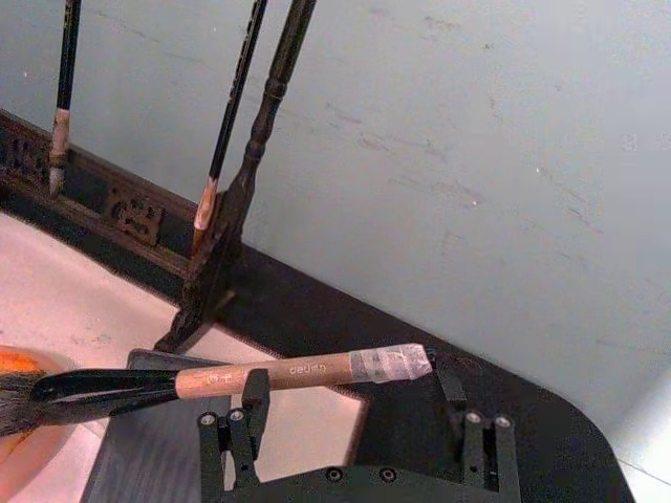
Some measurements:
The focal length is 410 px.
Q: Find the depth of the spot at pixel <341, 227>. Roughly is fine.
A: 46 centimeters.
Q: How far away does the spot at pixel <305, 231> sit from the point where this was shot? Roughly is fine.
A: 48 centimeters.
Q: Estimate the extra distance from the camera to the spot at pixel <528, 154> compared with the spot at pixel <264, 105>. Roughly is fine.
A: 13 centimeters.
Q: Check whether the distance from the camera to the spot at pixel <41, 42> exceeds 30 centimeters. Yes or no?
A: Yes.
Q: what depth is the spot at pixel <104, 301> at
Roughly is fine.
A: 33 centimeters.
